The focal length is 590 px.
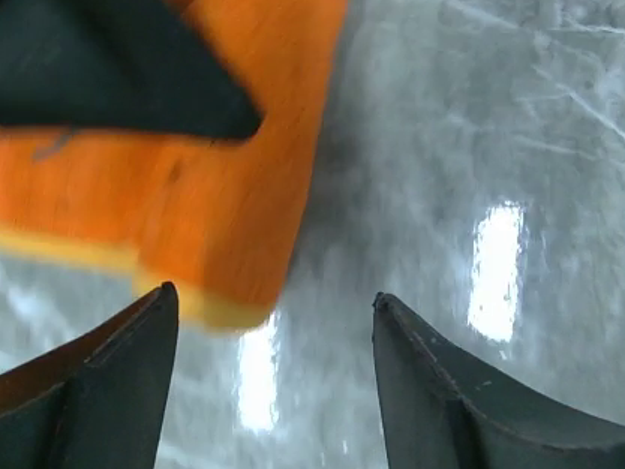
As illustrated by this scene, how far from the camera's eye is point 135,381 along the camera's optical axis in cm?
11.1

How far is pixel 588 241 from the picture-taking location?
21.1 centimetres

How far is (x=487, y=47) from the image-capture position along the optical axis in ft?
0.673

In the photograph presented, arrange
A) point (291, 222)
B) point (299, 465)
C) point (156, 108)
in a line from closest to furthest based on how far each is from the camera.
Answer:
point (156, 108) → point (291, 222) → point (299, 465)

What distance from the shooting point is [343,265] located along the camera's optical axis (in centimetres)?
22.0

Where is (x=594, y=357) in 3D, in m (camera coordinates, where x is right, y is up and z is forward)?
(0.103, -0.045, 0.216)

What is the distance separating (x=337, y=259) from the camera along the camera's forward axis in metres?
0.220

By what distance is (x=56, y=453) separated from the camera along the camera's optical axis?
76mm

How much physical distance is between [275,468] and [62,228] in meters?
0.125

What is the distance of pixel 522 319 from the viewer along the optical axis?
216mm

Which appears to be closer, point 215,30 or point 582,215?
point 215,30

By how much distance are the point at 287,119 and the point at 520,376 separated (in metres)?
0.128

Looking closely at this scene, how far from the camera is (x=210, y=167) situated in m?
0.190

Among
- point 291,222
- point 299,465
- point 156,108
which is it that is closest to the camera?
point 156,108

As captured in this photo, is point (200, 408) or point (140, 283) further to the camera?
point (200, 408)

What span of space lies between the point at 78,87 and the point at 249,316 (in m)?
0.089

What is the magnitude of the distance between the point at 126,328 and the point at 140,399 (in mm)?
15

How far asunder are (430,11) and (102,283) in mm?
160

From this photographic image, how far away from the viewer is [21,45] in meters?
0.146

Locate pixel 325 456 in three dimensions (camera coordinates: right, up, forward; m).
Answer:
(0.005, -0.087, 0.230)

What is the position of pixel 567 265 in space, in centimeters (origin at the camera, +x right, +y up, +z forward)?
(9.1, -1.1, 21.2)

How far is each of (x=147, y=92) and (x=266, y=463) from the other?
151 millimetres

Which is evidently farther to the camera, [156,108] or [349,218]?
[349,218]
